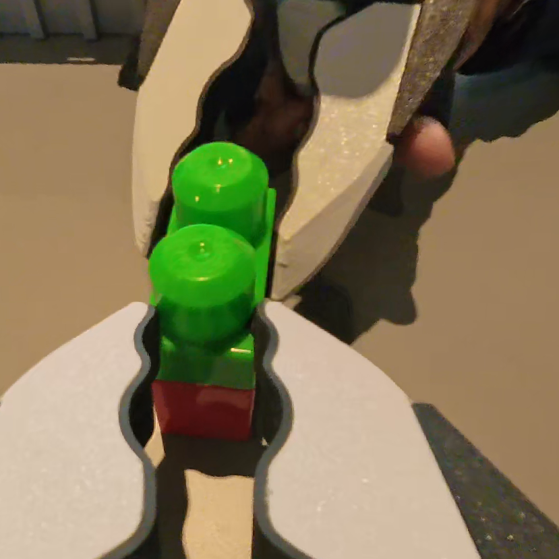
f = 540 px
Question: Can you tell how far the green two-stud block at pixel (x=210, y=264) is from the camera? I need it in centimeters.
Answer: 12.9 cm

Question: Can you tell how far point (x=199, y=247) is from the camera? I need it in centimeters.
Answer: 13.2 cm

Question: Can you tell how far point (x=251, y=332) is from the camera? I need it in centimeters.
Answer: 14.2 cm

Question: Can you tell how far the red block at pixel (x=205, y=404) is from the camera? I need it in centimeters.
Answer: 16.0 cm

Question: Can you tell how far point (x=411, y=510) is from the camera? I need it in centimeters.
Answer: 7.3 cm

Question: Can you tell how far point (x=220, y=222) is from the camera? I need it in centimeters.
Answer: 15.0 cm

